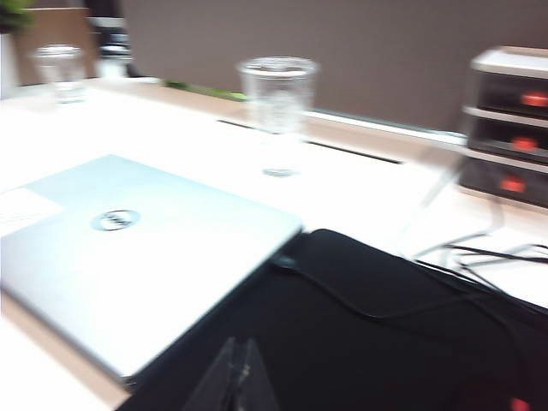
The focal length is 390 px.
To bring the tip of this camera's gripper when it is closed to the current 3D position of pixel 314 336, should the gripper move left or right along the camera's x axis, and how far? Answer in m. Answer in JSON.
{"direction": "right", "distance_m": 0.035}

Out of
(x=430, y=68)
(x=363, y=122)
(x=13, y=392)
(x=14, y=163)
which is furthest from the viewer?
(x=363, y=122)

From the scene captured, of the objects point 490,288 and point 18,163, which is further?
point 18,163

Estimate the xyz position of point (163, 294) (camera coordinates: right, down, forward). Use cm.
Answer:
(-8.9, 7.0, 30.3)

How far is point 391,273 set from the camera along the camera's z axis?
0.346 metres

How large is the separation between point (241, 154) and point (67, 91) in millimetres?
475

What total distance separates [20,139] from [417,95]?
26.44 inches

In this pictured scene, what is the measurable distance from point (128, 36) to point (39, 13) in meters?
0.203

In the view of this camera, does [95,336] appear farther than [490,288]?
No

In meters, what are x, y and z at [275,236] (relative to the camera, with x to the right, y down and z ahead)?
(-0.003, 0.031, 0.372)

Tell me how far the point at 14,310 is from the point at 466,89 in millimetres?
631

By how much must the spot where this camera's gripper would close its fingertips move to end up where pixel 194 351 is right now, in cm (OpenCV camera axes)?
(-4.9, 6.4, 17.2)

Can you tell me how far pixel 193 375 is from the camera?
25.1cm

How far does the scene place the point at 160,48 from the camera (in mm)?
949

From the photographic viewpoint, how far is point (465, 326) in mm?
293

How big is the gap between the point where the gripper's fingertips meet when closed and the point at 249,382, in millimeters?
12

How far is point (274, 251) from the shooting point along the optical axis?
1.157 feet

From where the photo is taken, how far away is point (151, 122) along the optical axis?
746 millimetres

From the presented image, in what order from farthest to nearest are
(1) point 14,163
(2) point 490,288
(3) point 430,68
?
(3) point 430,68, (1) point 14,163, (2) point 490,288

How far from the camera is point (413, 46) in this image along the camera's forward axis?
0.615 metres

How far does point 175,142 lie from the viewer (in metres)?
0.653

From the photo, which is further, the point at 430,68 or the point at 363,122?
the point at 363,122

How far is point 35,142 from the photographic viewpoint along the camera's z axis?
0.647 metres

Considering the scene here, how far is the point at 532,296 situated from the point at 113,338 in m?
0.332

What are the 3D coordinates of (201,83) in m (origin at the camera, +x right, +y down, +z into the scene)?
(-0.183, -0.286, 0.925)

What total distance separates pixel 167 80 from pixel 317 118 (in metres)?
0.449

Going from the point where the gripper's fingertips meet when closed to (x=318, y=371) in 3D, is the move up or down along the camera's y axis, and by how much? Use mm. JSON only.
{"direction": "down", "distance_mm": 73}
